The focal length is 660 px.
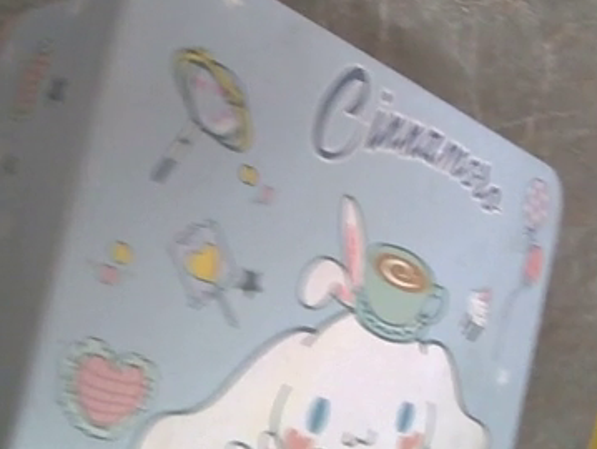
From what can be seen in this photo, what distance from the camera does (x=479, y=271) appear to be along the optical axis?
0.194 metres

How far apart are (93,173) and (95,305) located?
2.2 centimetres

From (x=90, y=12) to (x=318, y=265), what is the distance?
70 mm

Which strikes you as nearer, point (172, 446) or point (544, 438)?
point (172, 446)

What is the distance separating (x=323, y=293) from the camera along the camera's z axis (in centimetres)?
14.8

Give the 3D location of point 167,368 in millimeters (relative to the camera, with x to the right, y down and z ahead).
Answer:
(-24, 26, 121)

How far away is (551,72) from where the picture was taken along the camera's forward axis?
14.77 inches

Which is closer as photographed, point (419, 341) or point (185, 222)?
point (185, 222)

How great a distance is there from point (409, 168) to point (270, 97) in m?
0.049

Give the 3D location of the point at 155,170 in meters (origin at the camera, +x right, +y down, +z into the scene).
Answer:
(-0.025, -0.010, 0.113)

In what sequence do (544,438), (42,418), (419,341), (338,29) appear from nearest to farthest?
(42,418) < (419,341) < (338,29) < (544,438)

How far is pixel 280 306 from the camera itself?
13.9cm

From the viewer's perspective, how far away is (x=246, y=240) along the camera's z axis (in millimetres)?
130

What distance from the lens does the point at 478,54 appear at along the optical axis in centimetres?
32.0

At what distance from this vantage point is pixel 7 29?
154mm

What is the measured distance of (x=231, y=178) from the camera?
12.5 centimetres

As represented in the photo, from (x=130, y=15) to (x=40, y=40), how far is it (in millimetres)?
39

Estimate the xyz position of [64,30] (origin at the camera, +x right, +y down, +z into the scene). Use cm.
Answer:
(-4.7, -3.9, 12.6)

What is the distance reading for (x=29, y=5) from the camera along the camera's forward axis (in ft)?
0.544

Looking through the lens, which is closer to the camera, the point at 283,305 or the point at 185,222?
the point at 185,222

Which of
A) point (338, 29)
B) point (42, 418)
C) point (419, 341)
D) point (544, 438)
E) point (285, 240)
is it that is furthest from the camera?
point (544, 438)

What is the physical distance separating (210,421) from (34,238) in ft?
0.163
